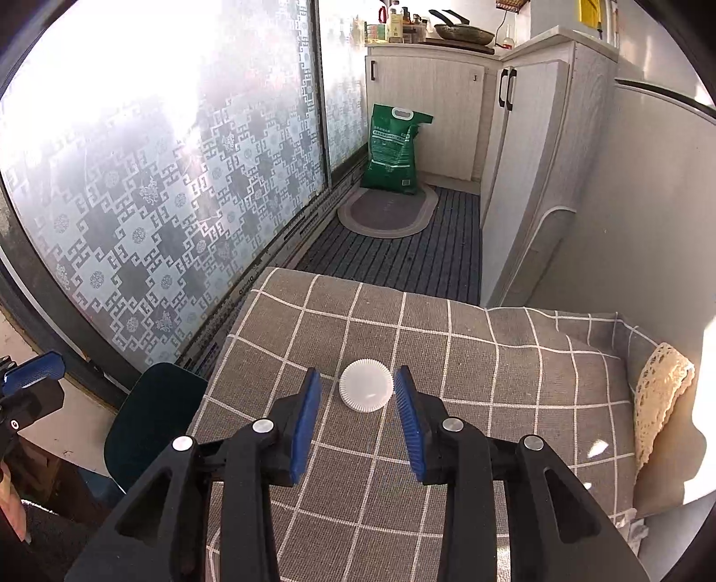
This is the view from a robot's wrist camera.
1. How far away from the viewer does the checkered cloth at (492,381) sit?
148 millimeters
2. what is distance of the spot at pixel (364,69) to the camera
981 millimeters
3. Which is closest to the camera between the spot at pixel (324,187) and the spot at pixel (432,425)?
The spot at pixel (432,425)
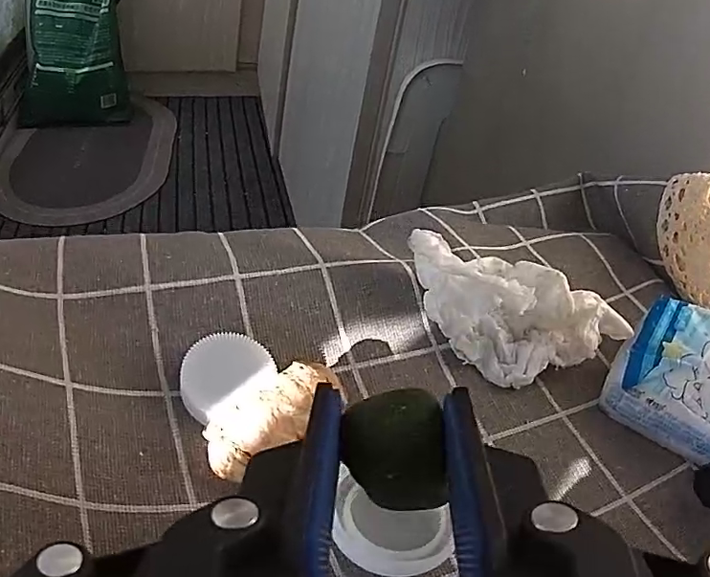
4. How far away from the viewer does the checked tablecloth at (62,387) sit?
158 millimeters
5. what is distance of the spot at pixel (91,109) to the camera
1159 millimeters
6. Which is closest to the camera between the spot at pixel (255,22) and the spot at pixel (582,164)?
The spot at pixel (582,164)
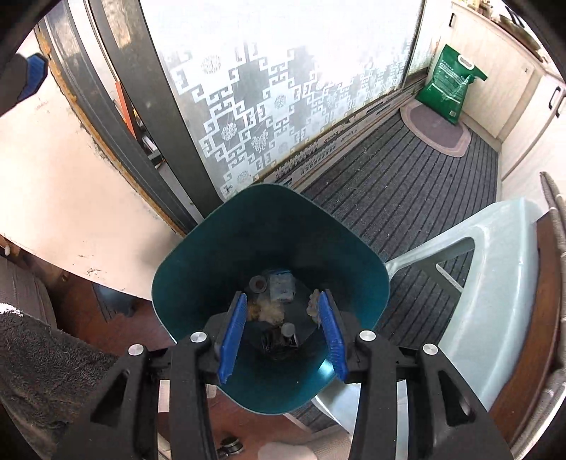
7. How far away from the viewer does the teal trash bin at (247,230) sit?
327 millimeters
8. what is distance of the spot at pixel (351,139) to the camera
623 millimeters
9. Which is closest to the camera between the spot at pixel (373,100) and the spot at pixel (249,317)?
The spot at pixel (249,317)
